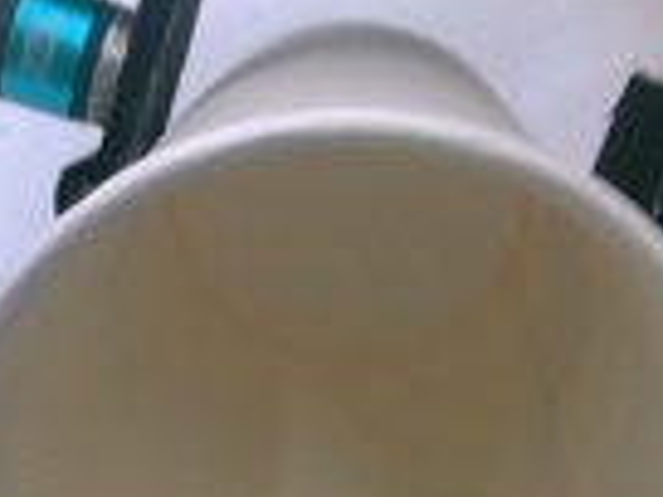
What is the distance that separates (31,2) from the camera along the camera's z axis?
0.121 meters

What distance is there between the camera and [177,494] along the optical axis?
114mm

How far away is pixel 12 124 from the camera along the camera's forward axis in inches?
12.03

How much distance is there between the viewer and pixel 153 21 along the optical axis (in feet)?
0.414

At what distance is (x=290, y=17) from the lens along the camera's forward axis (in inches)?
13.37
